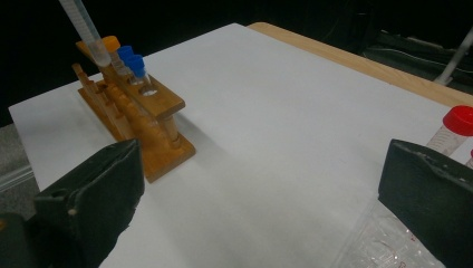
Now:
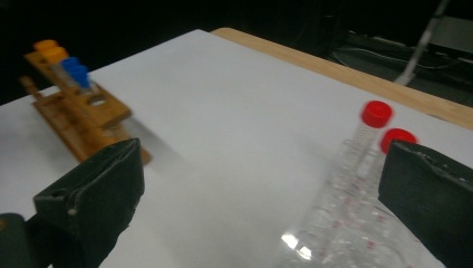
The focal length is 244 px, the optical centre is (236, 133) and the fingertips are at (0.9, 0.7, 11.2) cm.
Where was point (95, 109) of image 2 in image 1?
[147, 99]
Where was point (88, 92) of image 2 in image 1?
[141, 81]
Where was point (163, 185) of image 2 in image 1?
[208, 180]
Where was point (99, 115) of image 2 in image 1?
[153, 105]
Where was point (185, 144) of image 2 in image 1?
[229, 139]
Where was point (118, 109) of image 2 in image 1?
[172, 101]
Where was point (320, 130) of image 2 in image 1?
[369, 133]
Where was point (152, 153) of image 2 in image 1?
[196, 146]
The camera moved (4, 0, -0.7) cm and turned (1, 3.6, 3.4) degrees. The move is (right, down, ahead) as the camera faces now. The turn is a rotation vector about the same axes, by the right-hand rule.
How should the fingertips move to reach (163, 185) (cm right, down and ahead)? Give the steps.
In image 1: (208, 180)
Lens distortion: small
Without the rotation = (208, 180) rotated by (-1, -3.6, -3.4) degrees = (195, 187)
Disparity in x = 195 - 163 = 32 px
Pixels from centre = 195 - 236 = -41 px
Depth = (focal length * move right - pixels from centre * move ahead) / disparity = (244 * 4 - (-41) * (-0.7)) / 32 = (976 - 28.7) / 32 = 947.3 / 32 = 29.6 cm
Right of the camera = (x - centre x) * depth / focal length = (163 - 236) * 29.6 / 244 = -8.9 cm
Down from the camera = (y - centre y) * depth / focal length = (185 - 133) * 29.6 / 244 = 6.3 cm
From the fingertips = (right, down, depth) - fingertips = (-8.9, 6.3, 29.6) - (0.9, 0.7, 11.2) = (-9.8, 5.6, 18.4) cm
Between the fingers? no
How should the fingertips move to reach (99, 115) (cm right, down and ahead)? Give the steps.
In image 1: (153, 105)
Lens distortion: small
Without the rotation = (153, 105) rotated by (-1, -3.6, -3.4) degrees = (134, 114)
Disparity in x = 134 - 99 = 35 px
Pixels from centre = 134 - 236 = -102 px
Depth = (focal length * move right - pixels from centre * move ahead) / disparity = (244 * 4 - (-102) * (-0.7)) / 35 = (976 - 71.4) / 35 = 904.6 / 35 = 25.8 cm
Right of the camera = (x - centre x) * depth / focal length = (99 - 236) * 25.8 / 244 = -14.5 cm
Down from the camera = (y - centre y) * depth / focal length = (115 - 133) * 25.8 / 244 = -1.9 cm
From the fingertips = (right, down, depth) - fingertips = (-14.5, -1.9, 25.8) - (0.9, 0.7, 11.2) = (-15.4, -2.6, 14.6) cm
Between the fingers? no
